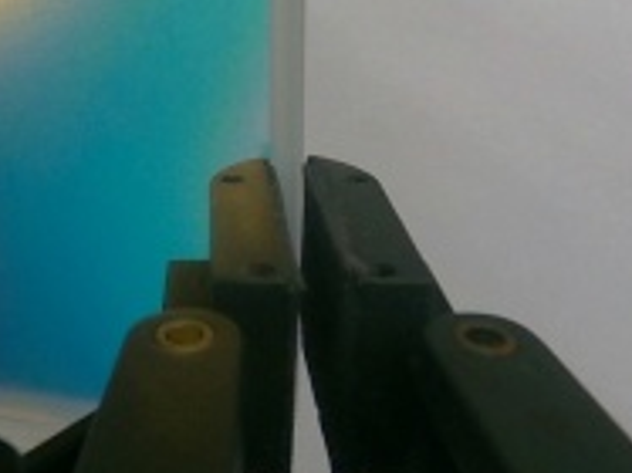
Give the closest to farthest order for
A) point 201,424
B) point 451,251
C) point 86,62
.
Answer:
point 201,424 < point 86,62 < point 451,251

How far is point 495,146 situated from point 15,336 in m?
0.203

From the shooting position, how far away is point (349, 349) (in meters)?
0.074

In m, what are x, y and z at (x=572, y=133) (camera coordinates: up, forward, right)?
(0.039, 0.289, 0.095)

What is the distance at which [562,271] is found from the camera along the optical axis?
25.6cm

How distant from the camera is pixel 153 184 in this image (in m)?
0.124

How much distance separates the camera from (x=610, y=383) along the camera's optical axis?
0.238 metres

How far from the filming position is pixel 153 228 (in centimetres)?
12.5

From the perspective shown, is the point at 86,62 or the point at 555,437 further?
the point at 86,62

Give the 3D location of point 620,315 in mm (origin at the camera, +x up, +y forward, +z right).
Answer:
(-25, 250, 96)

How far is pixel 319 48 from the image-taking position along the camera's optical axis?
0.976ft

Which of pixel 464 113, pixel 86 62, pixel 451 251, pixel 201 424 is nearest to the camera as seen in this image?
pixel 201 424

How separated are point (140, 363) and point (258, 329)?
0.015 m

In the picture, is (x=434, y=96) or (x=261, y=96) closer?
(x=261, y=96)

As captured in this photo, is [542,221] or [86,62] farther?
[542,221]

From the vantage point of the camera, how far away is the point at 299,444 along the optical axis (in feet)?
0.711

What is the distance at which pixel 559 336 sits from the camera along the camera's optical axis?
24.4cm

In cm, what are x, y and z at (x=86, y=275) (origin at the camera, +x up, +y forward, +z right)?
(-0.7, 12.4, -4.0)

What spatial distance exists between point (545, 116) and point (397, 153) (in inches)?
2.45

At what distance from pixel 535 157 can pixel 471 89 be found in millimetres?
37

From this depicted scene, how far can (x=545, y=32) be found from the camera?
1.037ft

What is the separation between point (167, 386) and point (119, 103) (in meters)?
0.074

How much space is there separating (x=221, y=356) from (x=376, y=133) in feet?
0.726
